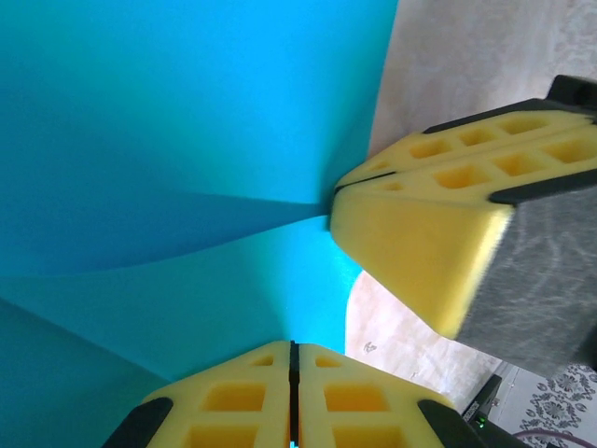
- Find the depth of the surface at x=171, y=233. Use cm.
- 7.2 cm.
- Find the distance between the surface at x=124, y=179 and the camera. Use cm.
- 6.2 cm.
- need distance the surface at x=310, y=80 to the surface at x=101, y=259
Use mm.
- 58 mm.
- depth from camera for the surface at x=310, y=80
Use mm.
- 85 mm.
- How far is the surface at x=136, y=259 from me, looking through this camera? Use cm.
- 6.9 cm.
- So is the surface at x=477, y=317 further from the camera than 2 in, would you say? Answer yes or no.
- Yes.
